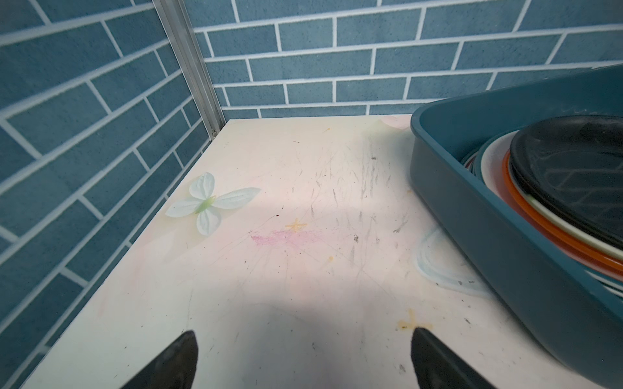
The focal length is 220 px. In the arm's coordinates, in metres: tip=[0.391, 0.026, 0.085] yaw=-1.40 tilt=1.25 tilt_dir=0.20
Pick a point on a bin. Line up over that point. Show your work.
Bin: at (472, 219)
Where the gripper would land: (310, 378)
Error right in the image ≈ 0.126 m
Error up in the image ≈ 0.079 m
Image right, in the arm's axes = (cos(yaw), sin(yaw)) = (cos(-1.40), sin(-1.40)) = (0.170, -0.985)
Image up, in the arm's axes = (-sin(yaw), cos(yaw)) = (0.985, 0.170)
Move = error right × image right + error up × image up = 0.126 × (0.170, -0.985) + 0.079 × (0.985, 0.170) = (0.099, -0.111) m
Target = tip + move = (0.391, 0.026) + (0.099, -0.111) = (0.490, -0.085) m
Length of the move = √(0.099² + (-0.111)²) = 0.149 m
Lined up before the move (within 0.02 m)? 0.149 ≥ 0.02, so no
